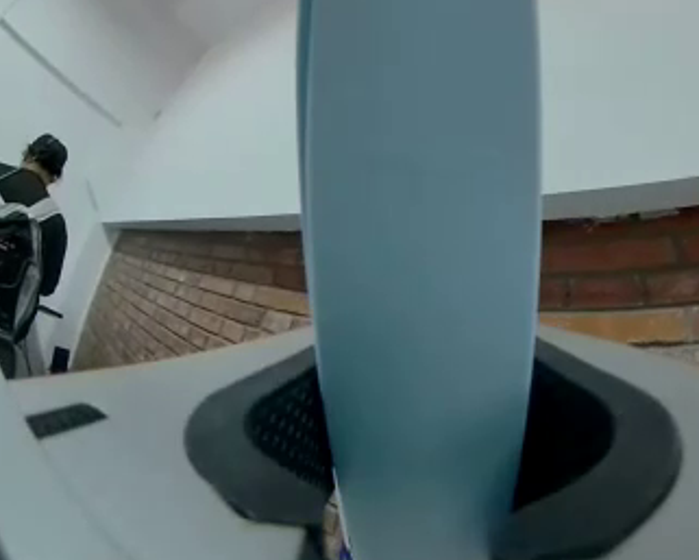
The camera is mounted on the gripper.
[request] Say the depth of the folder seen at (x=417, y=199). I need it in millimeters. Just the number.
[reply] 64
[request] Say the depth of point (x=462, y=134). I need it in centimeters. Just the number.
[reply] 5.7
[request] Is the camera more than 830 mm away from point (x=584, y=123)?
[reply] Nope.
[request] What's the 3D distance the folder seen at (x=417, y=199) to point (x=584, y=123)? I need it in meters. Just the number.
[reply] 0.442
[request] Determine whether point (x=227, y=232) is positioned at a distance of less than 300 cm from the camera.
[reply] Yep.
